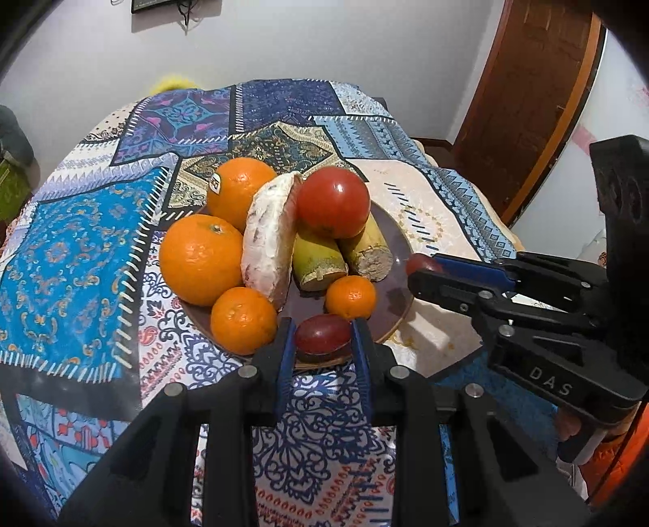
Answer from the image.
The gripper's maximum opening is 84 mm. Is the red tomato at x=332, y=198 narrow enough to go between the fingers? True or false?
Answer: True
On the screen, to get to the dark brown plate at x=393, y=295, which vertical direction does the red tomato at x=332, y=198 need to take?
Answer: down
